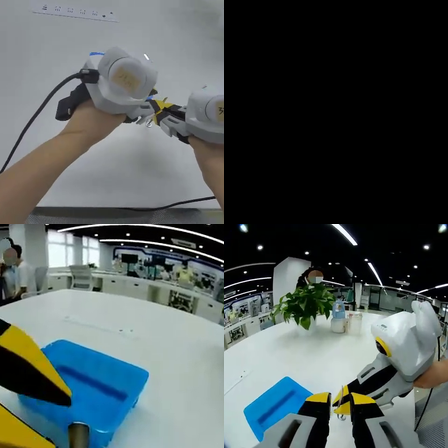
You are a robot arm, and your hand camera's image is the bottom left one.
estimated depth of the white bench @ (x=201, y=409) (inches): 9.6
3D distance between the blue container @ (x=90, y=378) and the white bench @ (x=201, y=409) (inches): 8.1
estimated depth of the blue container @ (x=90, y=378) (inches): 10.7
